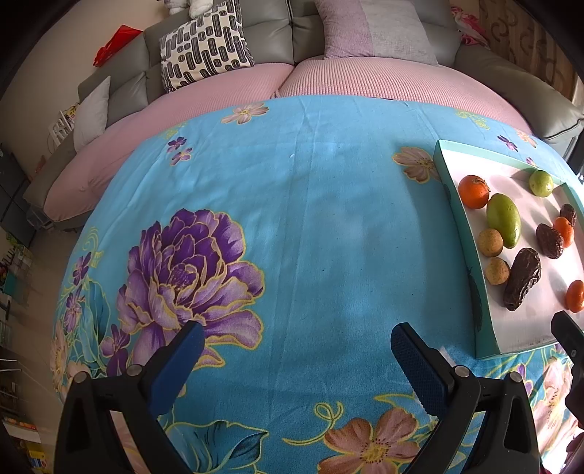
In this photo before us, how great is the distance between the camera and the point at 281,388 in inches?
5.21

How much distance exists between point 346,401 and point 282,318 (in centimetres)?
7.6

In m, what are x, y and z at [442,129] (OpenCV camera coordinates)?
(0.225, -0.197, 0.248)

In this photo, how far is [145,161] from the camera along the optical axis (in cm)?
31.9

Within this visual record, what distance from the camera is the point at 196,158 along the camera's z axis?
11.28 inches

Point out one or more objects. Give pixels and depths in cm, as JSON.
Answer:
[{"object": "blue floral cloth", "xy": [321, 218], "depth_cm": 19.8}]

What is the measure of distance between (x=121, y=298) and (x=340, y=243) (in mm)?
237

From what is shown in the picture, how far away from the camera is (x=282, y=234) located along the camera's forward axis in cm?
19.5

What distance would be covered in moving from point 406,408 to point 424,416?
17 mm

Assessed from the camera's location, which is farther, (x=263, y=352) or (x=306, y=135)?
(x=306, y=135)

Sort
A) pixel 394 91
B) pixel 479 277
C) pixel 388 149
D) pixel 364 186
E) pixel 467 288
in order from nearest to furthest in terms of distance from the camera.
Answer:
pixel 479 277
pixel 467 288
pixel 364 186
pixel 388 149
pixel 394 91

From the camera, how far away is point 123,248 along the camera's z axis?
0.220 meters

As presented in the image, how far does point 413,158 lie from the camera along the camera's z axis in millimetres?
226

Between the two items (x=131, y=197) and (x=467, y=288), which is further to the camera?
(x=131, y=197)

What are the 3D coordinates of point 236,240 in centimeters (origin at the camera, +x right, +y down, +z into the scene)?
(-5.4, -1.5, 19.9)

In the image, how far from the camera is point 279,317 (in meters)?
0.160

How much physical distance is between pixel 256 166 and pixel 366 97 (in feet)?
0.831

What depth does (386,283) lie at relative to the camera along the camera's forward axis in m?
0.159
